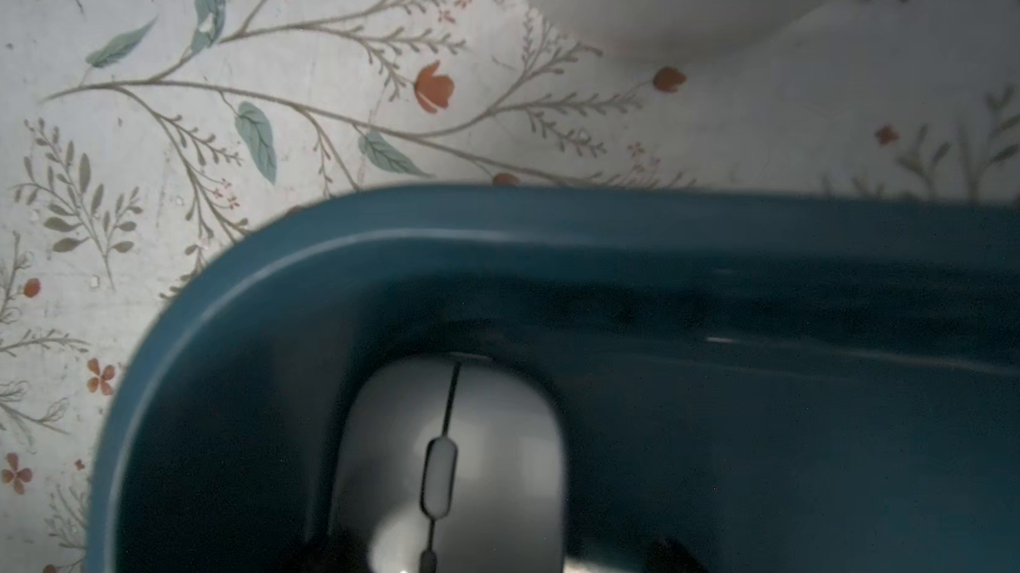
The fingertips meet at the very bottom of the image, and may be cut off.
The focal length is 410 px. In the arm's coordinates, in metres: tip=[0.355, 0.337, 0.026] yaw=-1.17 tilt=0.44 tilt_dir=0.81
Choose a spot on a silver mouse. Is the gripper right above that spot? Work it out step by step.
Silver mouse: at (448, 506)
Where the gripper would land: (501, 561)
Offset right in the picture ≈ -0.010 m
Offset up in the picture ≈ 0.015 m
Picture right, in the arm's axes = (cos(yaw), sin(yaw)) = (cos(-1.17), sin(-1.17)) = (0.390, -0.921)
Picture up, in the arm's axes = (-sin(yaw), cos(yaw)) = (0.921, 0.390)
Move = offset right × picture right + offset up × picture up = -0.010 × (0.390, -0.921) + 0.015 × (0.921, 0.390) = (0.010, 0.015) m
New position = tip + move = (0.355, 0.337) + (0.010, 0.015) = (0.365, 0.352) m
Distance to move = √(0.010² + 0.015²) = 0.018 m
Lined up (within 0.02 m)? 0.018 < 0.02, so yes
